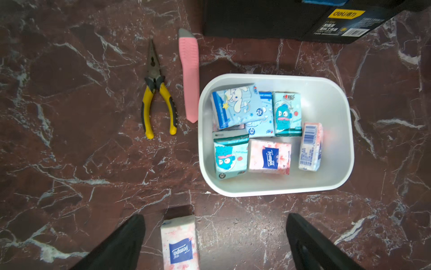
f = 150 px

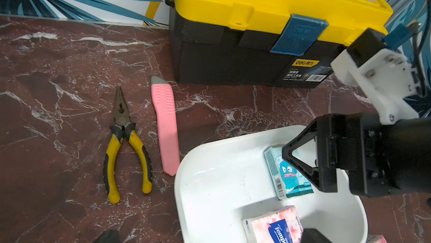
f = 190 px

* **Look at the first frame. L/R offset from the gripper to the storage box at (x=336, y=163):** 0.21 m right.
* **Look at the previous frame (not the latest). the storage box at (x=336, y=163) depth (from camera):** 0.26 m.
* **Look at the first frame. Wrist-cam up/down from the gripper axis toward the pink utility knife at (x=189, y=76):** Up.
